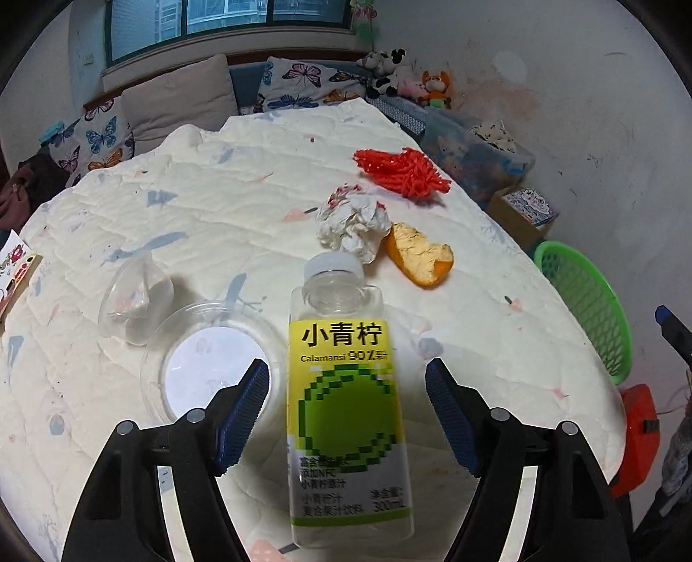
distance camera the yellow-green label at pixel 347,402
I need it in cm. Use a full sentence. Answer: Along the camera's viewing axis, the yellow-green label at pixel 347,402 is 10.9 cm out.
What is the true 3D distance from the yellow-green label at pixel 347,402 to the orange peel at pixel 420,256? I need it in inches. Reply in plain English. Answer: Straight-line distance, the yellow-green label at pixel 347,402 to the orange peel at pixel 420,256: 5.4 in.
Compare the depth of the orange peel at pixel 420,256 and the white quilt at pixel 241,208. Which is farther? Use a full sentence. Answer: Of the orange peel at pixel 420,256 and the white quilt at pixel 241,208, the more remote from the camera is the white quilt.
